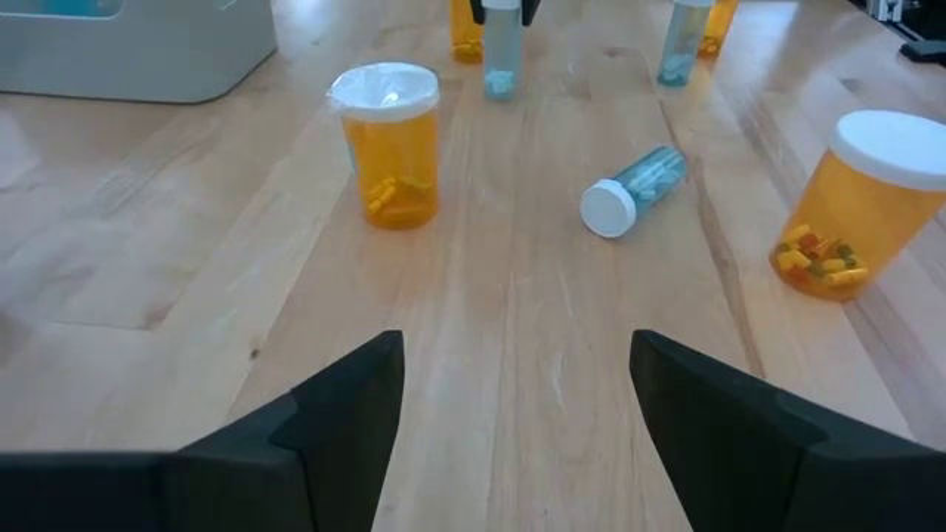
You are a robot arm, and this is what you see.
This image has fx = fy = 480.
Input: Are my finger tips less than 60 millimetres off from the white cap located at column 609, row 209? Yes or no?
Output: No.
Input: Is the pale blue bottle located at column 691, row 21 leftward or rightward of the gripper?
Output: Right, judging by the image.
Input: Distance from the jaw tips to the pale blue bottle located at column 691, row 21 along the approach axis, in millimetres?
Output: Approximately 263 millimetres.
